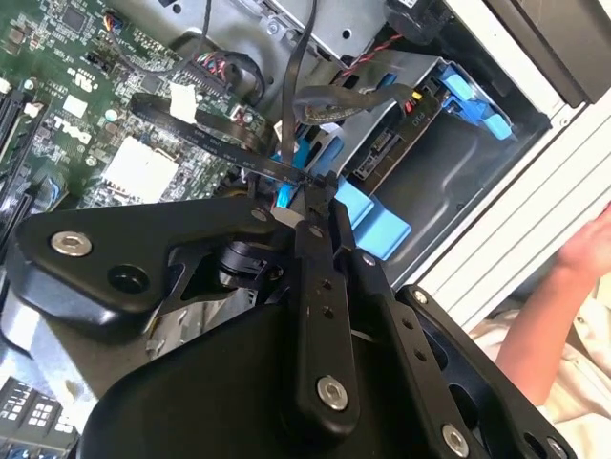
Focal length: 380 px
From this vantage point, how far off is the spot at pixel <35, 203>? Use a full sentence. The spot at pixel <35, 203> is at a depth of 297 millimetres.
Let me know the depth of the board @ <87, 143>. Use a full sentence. The distance between the lens and the board @ <87, 143> is 287 millimetres.
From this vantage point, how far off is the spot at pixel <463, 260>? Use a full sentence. From the viewpoint of this photo, the spot at pixel <463, 260> is 442 millimetres away.
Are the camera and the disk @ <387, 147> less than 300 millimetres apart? Yep
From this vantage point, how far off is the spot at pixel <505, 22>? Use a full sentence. The picture puts the spot at pixel <505, 22> at a depth of 157 millimetres.
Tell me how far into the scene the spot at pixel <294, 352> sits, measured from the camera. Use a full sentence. Measured from the camera, the spot at pixel <294, 352> is 70 millimetres away.
